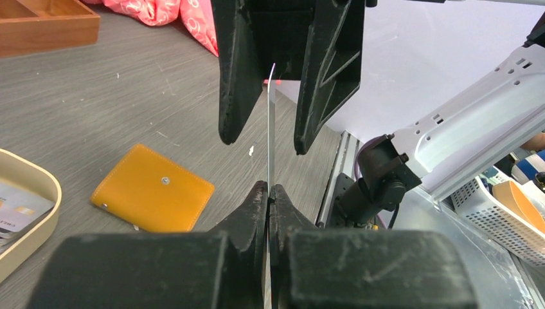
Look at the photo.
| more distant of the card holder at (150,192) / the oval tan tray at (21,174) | The card holder |
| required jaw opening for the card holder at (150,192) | 10.3 centimetres |
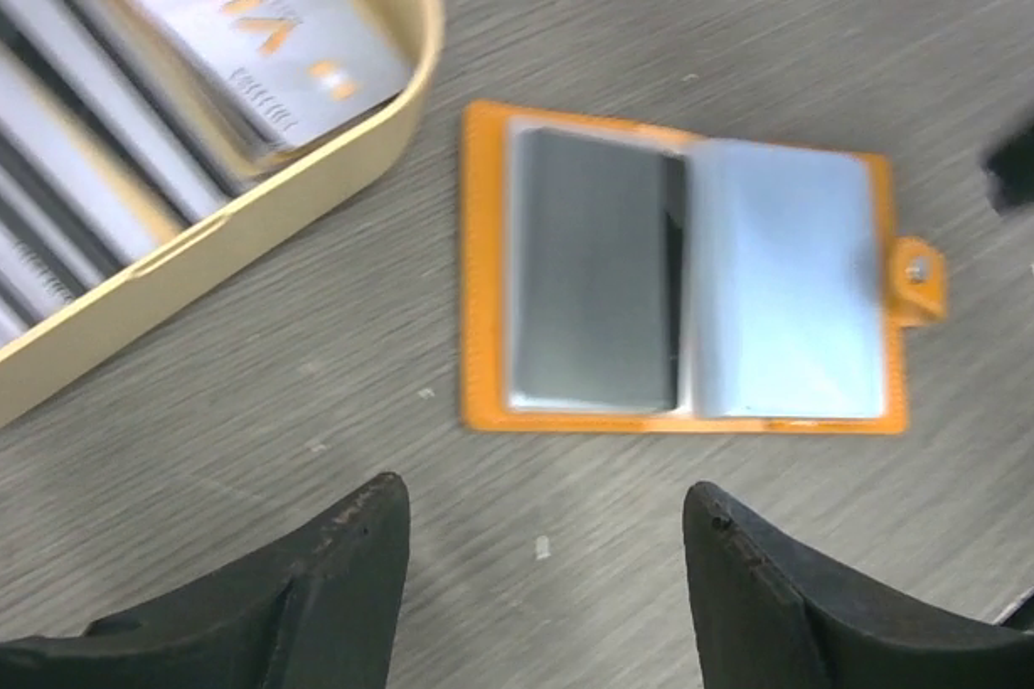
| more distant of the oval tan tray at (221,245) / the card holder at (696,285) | The card holder |
